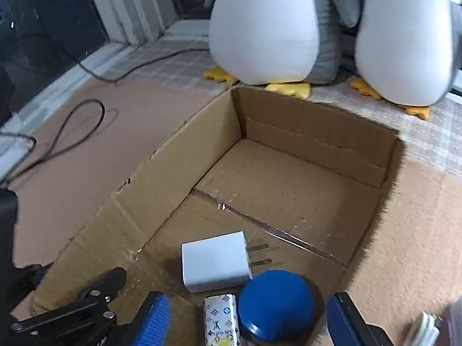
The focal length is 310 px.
Please say whether the white charger plug at pixel x=214, y=266 is narrow enough for gripper fingers that open to 26 millimetres.
1. No
2. Yes

1.

Toward the blue round lid at pixel x=278, y=305, how far does the white charger plug at pixel x=214, y=266 need to go in each camera direction: left/right, up/down, forward/back?
1. right: 43 millimetres, up: 24 millimetres, back: 16 millimetres
2. left: 43 millimetres, up: 24 millimetres, back: 16 millimetres
3. right: 43 millimetres, down: 24 millimetres, back: 16 millimetres
4. left: 43 millimetres, down: 24 millimetres, back: 16 millimetres

3.

